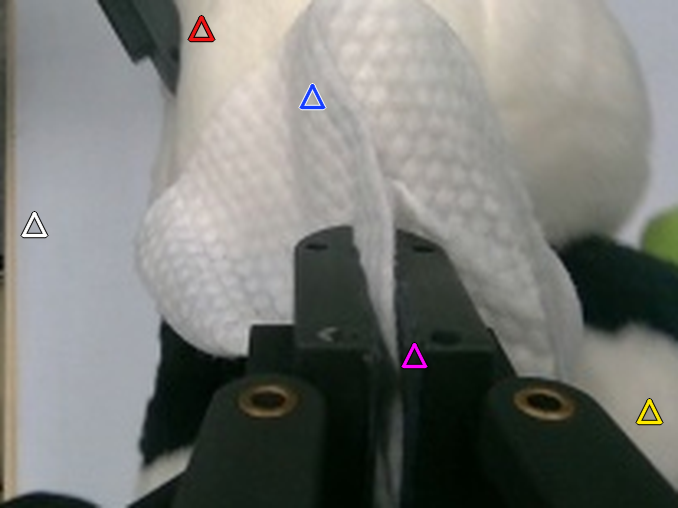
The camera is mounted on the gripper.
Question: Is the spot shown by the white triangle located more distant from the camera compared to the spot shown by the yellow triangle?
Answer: yes

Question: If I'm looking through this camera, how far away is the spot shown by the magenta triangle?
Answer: Roughly 7.9 centimeters.

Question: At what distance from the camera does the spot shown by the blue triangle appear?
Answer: It's roughly 12.1 centimeters from the lens.

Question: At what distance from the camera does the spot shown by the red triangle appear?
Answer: Looks like 16.7 centimeters.

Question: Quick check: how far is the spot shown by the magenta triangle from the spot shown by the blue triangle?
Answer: approx 5.8 centimeters

